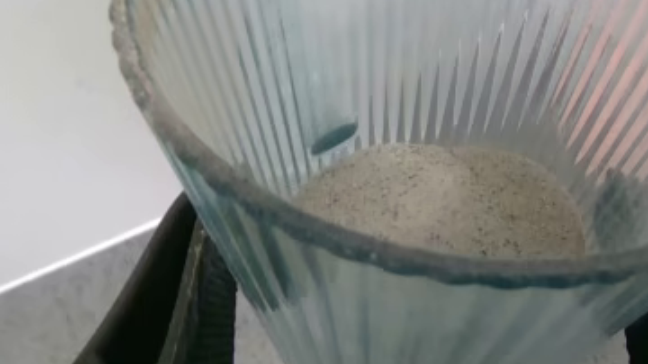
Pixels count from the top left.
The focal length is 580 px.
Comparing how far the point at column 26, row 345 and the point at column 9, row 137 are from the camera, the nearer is the point at column 9, row 137.
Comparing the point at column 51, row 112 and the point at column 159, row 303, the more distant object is the point at column 51, row 112.
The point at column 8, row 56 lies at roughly 0.30 m from the camera.
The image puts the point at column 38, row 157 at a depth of 0.36 m.
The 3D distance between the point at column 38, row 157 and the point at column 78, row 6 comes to 0.12 m.
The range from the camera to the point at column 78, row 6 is 0.28 m.
